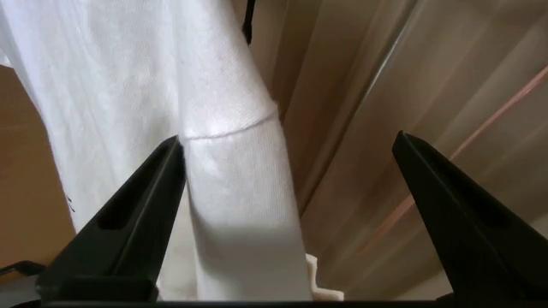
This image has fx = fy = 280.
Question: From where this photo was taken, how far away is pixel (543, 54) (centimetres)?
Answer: It's about 36.8 cm away.

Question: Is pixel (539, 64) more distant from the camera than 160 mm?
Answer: yep

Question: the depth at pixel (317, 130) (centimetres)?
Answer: 89.6 cm.

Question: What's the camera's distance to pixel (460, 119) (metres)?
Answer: Around 0.476 m.

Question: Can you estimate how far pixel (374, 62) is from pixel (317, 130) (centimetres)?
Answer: About 33.9 cm apart.

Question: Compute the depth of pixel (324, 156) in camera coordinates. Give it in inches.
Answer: 33.7 in, roughly.

